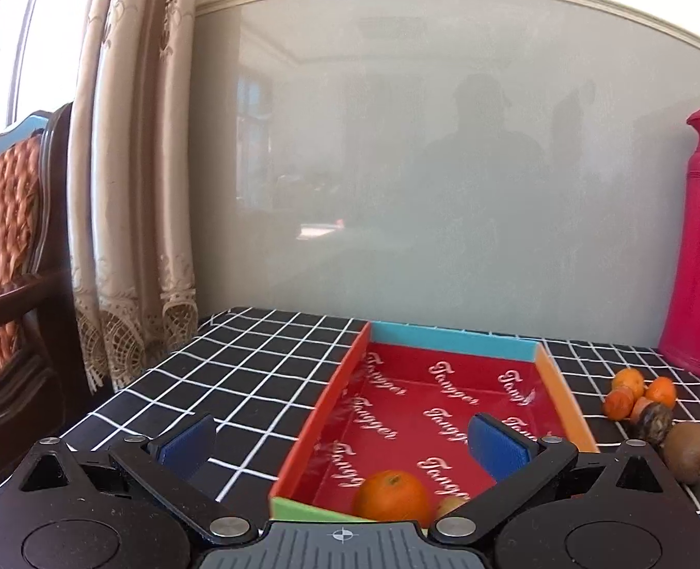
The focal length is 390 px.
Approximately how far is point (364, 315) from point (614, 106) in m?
0.514

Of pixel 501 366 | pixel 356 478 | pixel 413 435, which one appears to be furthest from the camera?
pixel 501 366

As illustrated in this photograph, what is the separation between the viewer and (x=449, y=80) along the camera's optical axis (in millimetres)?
484

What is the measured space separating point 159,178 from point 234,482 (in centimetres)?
47.4

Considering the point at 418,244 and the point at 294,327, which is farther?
the point at 418,244

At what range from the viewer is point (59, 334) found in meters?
0.531

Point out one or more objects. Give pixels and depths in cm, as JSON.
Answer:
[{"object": "red box", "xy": [563, 397], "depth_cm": 24.0}]

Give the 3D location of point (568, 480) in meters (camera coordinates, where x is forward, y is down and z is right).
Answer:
(0.075, 0.047, 0.055)

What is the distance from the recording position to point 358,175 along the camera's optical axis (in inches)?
21.49

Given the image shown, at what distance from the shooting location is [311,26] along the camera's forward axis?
1.661ft

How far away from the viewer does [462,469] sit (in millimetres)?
237

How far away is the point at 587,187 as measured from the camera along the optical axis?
46.9cm

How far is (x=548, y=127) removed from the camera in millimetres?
466

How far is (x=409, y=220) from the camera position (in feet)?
1.782

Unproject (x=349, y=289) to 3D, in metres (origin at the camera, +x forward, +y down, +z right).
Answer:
(0.584, 0.008, 0.000)

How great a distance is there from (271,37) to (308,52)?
0.074 meters

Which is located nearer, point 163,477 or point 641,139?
point 163,477

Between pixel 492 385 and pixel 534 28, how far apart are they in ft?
1.673
